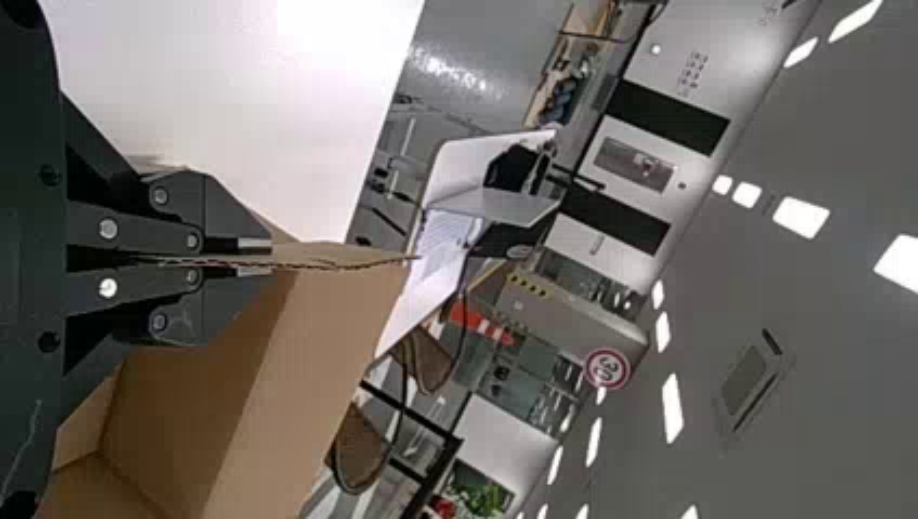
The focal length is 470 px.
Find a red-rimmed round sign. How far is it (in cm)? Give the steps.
Pixel: (607, 362)
Edge pixels: (585, 369), (628, 369)
Size in pixels = 628 - 585 = 43 px
True size ≈ 46.2 cm
Distance from the camera = focal length × true size / size in pixels = 470 × 46.2 / 43 = 505.0 cm
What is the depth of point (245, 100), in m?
0.352
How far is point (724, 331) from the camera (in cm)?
485.1
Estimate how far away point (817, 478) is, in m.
2.559
